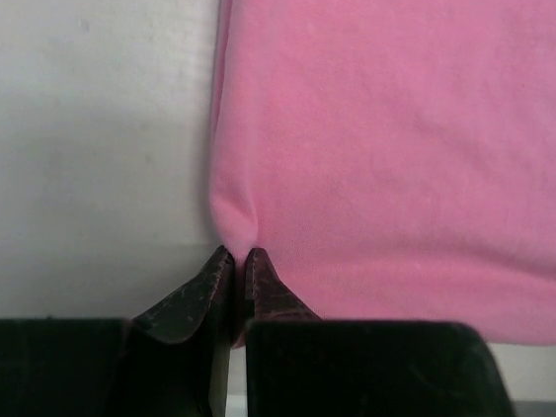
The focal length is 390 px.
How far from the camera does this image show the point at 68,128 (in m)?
0.123

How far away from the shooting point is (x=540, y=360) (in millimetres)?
209

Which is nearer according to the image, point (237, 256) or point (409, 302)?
point (237, 256)

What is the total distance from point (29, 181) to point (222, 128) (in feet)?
0.219

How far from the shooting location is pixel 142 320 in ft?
0.252

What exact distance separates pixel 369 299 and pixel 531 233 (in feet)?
0.254

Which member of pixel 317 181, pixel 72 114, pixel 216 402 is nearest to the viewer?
pixel 216 402

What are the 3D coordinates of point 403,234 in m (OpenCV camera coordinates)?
(0.049, 0.010, 0.156)

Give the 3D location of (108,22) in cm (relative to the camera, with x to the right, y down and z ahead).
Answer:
(-5.4, -5.9, 11.9)

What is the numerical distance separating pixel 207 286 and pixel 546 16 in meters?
0.163

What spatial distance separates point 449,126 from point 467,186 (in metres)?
0.026

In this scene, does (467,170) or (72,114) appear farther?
(467,170)

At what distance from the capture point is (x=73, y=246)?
13.2 centimetres

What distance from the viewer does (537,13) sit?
0.154m

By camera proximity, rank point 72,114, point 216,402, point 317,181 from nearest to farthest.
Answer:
point 216,402
point 72,114
point 317,181

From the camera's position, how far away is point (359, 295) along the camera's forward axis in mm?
157

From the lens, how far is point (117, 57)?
0.401 ft

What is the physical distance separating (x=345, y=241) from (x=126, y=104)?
0.305ft

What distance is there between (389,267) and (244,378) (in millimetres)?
117

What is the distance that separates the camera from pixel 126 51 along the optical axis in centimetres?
12.3

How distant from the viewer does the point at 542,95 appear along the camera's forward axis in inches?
6.31

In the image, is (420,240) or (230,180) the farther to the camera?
(420,240)

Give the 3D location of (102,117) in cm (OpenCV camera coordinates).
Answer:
(-5.8, -3.0, 12.5)
